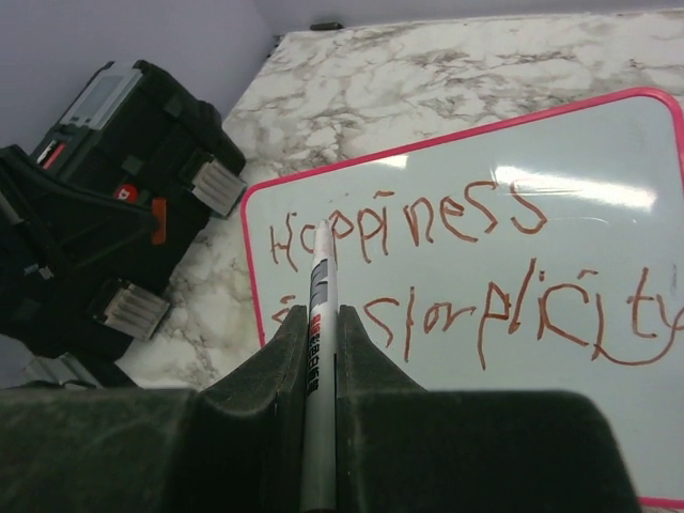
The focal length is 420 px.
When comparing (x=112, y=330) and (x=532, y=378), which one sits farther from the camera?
(x=112, y=330)

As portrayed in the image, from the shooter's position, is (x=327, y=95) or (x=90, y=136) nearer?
(x=90, y=136)

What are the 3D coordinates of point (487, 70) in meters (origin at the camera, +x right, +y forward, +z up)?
(0.198, 0.575, 0.261)

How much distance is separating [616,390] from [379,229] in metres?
0.206

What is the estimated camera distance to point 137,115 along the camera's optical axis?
1.838ft

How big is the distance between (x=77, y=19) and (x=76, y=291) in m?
0.432

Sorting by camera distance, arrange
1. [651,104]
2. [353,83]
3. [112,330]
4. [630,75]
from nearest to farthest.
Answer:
[651,104] → [630,75] → [112,330] → [353,83]

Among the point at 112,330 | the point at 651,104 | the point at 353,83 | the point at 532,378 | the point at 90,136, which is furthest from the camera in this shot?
the point at 353,83

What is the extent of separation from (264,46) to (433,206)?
0.764 meters

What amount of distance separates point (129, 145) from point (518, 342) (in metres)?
0.530

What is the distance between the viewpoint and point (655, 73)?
0.462 m

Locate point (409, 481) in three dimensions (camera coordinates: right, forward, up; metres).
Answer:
(0.005, 0.031, -0.016)

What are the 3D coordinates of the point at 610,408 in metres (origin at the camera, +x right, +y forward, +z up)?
(0.184, 0.287, -0.104)

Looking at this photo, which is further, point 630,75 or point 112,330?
point 112,330

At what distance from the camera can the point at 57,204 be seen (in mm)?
326

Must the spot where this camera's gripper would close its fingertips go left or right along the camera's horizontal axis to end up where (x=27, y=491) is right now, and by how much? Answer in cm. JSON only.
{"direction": "left", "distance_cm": 1.7}

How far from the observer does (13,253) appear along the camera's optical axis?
0.313 meters

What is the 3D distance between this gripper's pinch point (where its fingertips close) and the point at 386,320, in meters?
0.209

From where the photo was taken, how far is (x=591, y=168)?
284 millimetres

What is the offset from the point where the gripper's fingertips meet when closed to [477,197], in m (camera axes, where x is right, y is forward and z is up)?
(0.106, 0.167, 0.066)

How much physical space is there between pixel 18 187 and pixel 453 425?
37.5 cm

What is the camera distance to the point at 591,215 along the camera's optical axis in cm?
28.5

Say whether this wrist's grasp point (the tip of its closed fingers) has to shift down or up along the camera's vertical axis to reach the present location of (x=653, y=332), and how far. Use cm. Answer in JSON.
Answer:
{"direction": "down", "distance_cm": 2.9}

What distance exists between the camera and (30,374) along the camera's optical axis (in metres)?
0.707

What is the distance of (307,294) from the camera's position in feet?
1.254

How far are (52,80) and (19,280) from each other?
34.1cm

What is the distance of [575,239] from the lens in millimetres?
290
